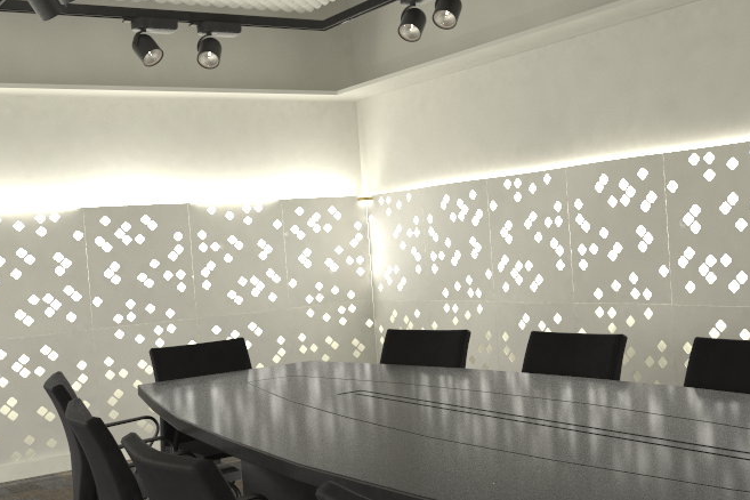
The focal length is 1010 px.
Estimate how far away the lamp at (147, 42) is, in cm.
402.9
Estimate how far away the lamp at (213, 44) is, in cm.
418.9
